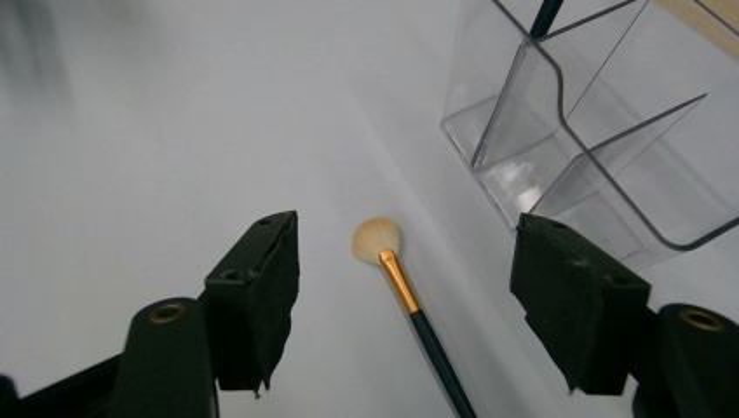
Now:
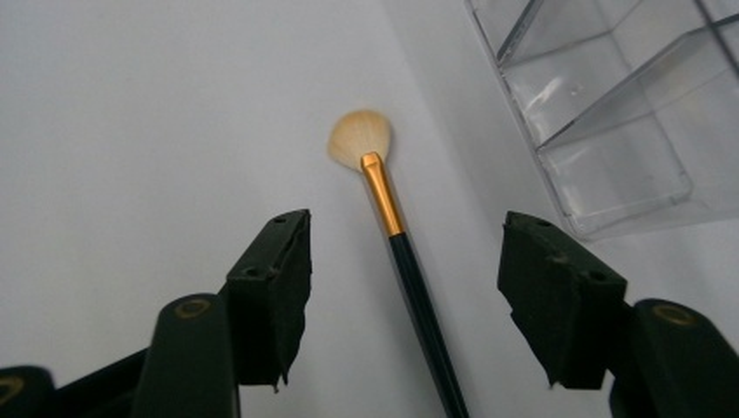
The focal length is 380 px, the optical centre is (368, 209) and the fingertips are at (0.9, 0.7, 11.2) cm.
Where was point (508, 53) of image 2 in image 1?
[479, 160]
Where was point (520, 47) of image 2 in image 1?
[487, 155]
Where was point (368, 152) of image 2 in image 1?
[384, 249]
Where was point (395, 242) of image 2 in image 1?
[415, 318]
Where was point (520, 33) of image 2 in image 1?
[485, 145]
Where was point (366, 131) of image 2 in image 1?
[381, 232]
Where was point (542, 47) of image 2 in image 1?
[504, 153]
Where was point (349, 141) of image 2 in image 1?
[368, 242]
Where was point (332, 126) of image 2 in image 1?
[353, 231]
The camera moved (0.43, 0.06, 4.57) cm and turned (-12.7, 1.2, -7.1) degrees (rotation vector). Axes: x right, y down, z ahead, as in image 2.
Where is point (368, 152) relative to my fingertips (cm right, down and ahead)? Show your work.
In image 1: (384, 249)
Lens distortion: small
Without the rotation = (384, 249) rotated by (12.7, -1.2, 7.1) degrees = (376, 166)
Shift in y = 166 - 152 = 14 px
Pixels from centre = 166 - 209 = -43 px
Depth = (focal length × move down - pixels from centre × move ahead) / shift = (380 × 0.06 - (-43) × 4.57) / 14 = (22.8 - (-196.51)) / 14 = 219.31 / 14 = 15.7 cm
Right of the camera = (x - centre x) × depth / focal length = (368 - 368) × 15.7 / 380 = 0.0 cm
Down from the camera = (y - centre y) × depth / focal length = (152 - 209) × 15.7 / 380 = -2.4 cm
From the fingertips = (right, down, depth) - fingertips = (0.0, -2.4, 15.7) - (0.9, 0.7, 11.2) = (-0.9, -3.1, 4.5) cm
Between the fingers? no
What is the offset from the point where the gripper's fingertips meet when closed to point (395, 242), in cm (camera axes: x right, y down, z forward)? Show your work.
In image 1: (415, 318)
Lens distortion: small
Without the rotation = (415, 318) rotated by (12.7, -1.2, 7.1) degrees = (397, 235)
Shift in y = 235 - 242 = -7 px, too small to triangulate
Depth ≈ 15.1 cm
Right of the camera = (x - centre x) × depth / focal length = (395 - 368) × 15.1 / 380 = 1.1 cm
Down from the camera = (y - centre y) × depth / focal length = (242 - 209) × 15.1 / 380 = 1.3 cm
From the fingertips = (right, down, depth) - fingertips = (1.1, 1.3, 15.1) - (0.9, 0.7, 11.2) = (0.2, 0.6, 3.9) cm
Between the fingers? no
